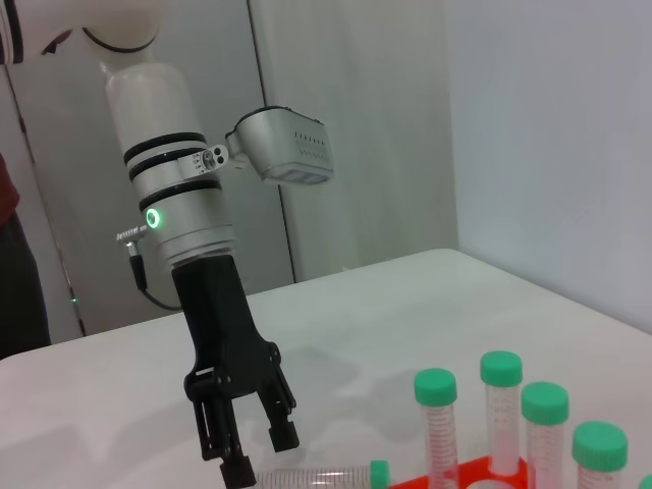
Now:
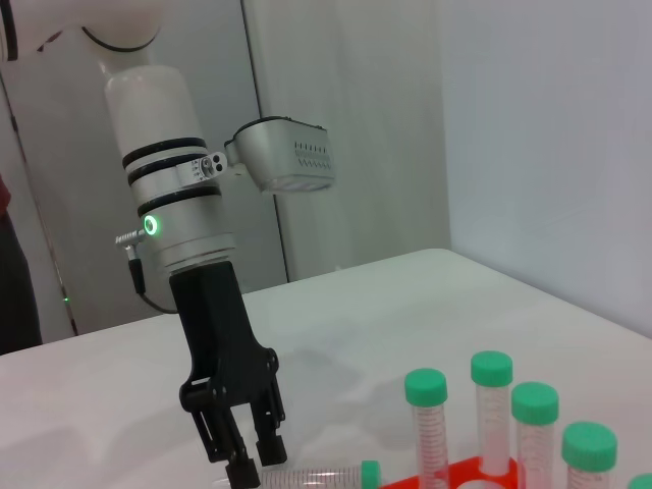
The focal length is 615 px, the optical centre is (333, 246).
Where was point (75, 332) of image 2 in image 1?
[83, 333]
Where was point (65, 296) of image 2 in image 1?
[73, 297]
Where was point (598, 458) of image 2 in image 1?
[609, 458]
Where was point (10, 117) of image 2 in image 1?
[18, 118]
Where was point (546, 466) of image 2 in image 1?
[556, 465]
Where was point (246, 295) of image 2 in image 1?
[250, 296]
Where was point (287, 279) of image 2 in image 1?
[294, 281]
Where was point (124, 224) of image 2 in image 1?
[131, 225]
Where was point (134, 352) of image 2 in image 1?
[142, 353]
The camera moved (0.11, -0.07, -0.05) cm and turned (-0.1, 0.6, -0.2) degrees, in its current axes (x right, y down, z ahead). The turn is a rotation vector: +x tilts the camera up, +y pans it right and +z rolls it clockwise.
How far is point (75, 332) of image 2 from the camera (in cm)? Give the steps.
In image 1: (83, 333)
Lens distortion: small
Corrected for the turn = (83, 333) rotated by (0.1, -0.6, 0.2) degrees = (75, 331)
Shift in y = 331 − 332 = -1 px, too small to triangulate
Estimated depth ≈ 217.6 cm
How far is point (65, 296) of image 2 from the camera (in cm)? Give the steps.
In image 1: (73, 297)
Lens distortion: small
Corrected for the turn = (73, 297) rotated by (0.1, -0.6, 0.2) degrees = (65, 295)
Shift in y = 295 − 296 = -1 px, too small to triangulate
Estimated depth ≈ 213.2 cm
